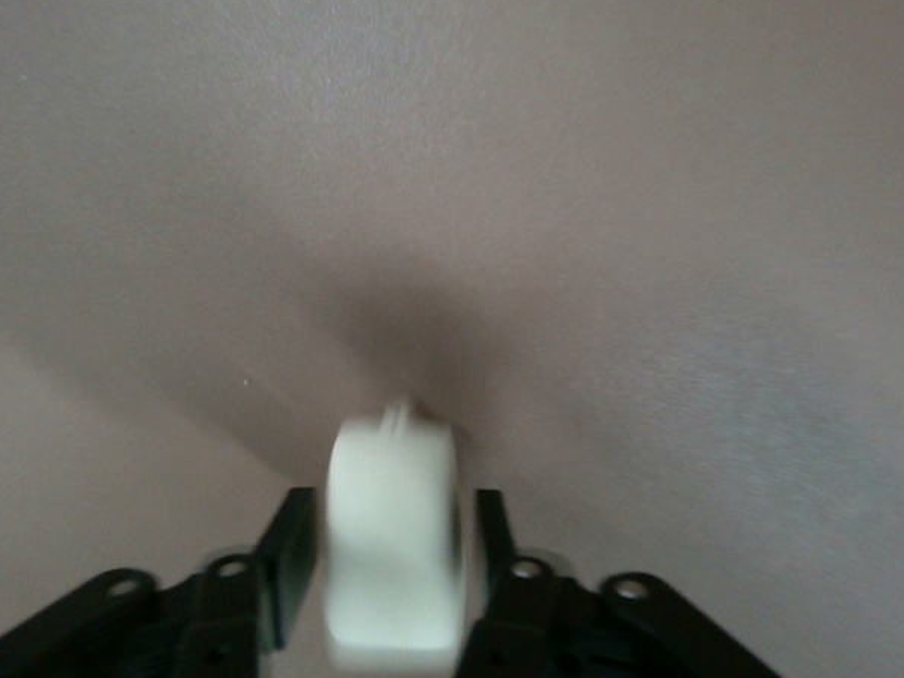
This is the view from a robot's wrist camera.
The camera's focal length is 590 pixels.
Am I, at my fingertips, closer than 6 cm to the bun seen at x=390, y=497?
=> yes
